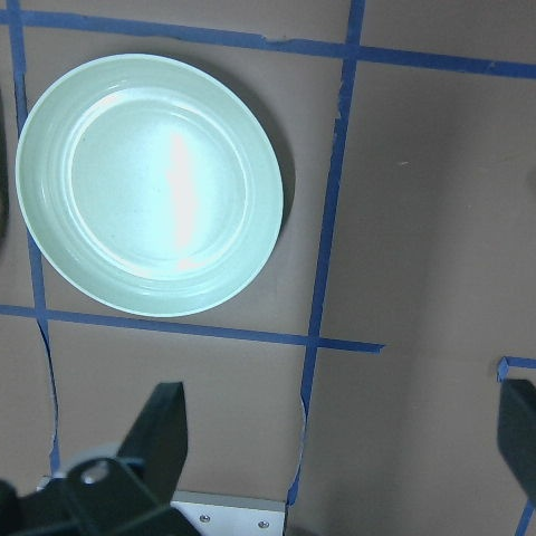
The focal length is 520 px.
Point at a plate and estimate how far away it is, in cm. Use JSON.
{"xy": [150, 183], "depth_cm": 39.7}
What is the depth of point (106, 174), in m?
0.40
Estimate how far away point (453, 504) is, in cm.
52.4
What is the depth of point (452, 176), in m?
0.40
